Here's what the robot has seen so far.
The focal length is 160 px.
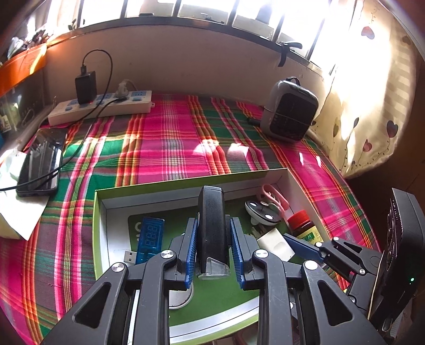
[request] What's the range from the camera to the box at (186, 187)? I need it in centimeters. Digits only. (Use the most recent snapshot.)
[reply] 17.2
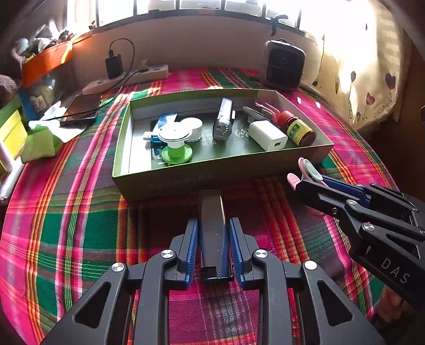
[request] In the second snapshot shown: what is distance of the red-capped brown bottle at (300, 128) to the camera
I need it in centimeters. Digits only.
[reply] 18.3
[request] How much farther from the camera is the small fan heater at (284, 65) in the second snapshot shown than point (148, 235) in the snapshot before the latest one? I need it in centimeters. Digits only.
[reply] 16.6
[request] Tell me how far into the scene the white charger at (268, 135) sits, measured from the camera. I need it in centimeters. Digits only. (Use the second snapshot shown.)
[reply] 17.6
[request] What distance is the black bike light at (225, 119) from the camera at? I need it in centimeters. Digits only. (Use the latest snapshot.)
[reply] 17.9
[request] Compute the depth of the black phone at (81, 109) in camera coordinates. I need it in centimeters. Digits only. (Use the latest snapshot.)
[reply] 22.0
